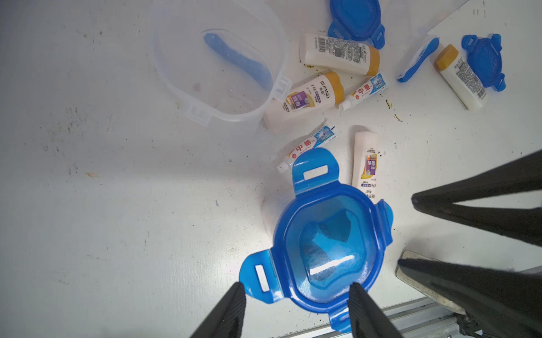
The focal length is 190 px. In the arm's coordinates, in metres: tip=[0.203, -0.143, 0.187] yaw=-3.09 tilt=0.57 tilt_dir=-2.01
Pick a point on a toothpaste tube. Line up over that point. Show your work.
Toothpaste tube: pixel (375, 85)
Going straight down, the gripper lands at: (272, 260)
Offset right in the picture ≈ 0.190 m
Offset up in the picture ≈ 0.199 m
Picture right, in the arm's axes = (cos(yaw), sin(yaw)) = (cos(-3.09), sin(-3.09)) = (-0.999, -0.052)
Picture up, in the arm's axes = (-sin(yaw), cos(yaw)) = (0.052, -0.999)
Move = offset right × picture right + offset up × picture up = 0.190 × (-0.999, -0.052) + 0.199 × (0.052, -0.999) = (-0.179, -0.209) m
Goal = tip + move = (0.203, -0.143) + (-0.179, -0.209) = (0.024, -0.352) m
Length of the move = √((-0.179)² + (-0.209)²) = 0.275 m
Lined up already (within 0.02 m)? 0.275 ≥ 0.02, so no
